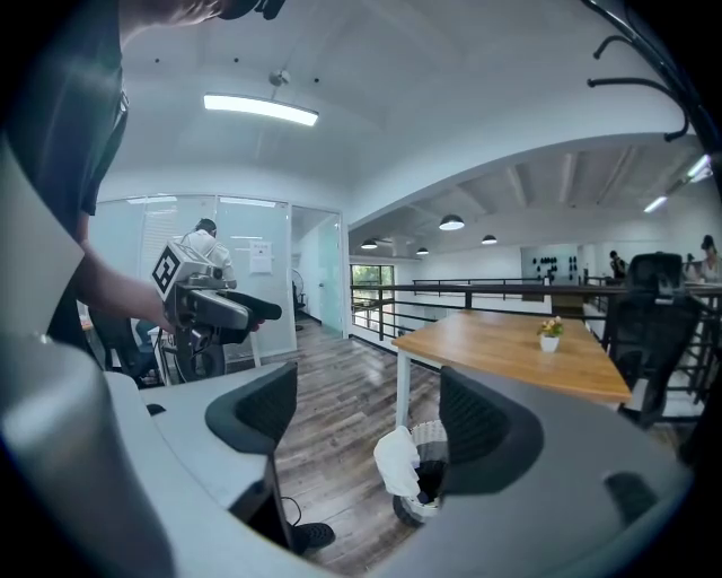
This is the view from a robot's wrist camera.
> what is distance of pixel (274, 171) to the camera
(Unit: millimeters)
approximately 2147mm
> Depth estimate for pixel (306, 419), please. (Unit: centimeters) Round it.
approximately 111cm
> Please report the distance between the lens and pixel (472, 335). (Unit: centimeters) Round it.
approximately 82cm
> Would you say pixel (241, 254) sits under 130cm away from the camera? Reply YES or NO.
NO
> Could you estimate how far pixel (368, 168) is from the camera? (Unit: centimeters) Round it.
approximately 252cm
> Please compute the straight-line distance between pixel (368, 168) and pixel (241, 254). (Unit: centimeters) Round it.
approximately 237cm
